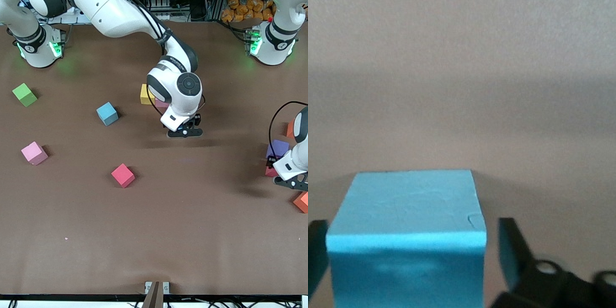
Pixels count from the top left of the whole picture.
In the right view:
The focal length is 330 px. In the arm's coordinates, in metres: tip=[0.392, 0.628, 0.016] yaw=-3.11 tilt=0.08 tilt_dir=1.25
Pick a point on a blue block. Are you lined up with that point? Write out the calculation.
Blue block: at (406, 241)
Where the gripper would land: (414, 226)
Error right in the image ≈ 0.002 m
Error up in the image ≈ 0.017 m, ignoring height (the point only appears below the landing spot because of the viewpoint)
Image right, in the arm's axes = (cos(yaw), sin(yaw)) = (cos(-3.11), sin(-3.11)) = (-1.000, -0.032)
Image up, in the arm's axes = (-sin(yaw), cos(yaw)) = (0.032, -1.000)
Move = error right × image right + error up × image up = 0.002 × (-1.000, -0.032) + 0.017 × (0.032, -1.000) = (-0.001, -0.017) m
Goal = tip + move = (0.392, 0.628) + (-0.001, -0.017) = (0.391, 0.611) m
Distance to move = √((-0.001)² + (-0.017)²) = 0.017 m
Lined up (within 0.02 m)? 0.017 < 0.02, so yes
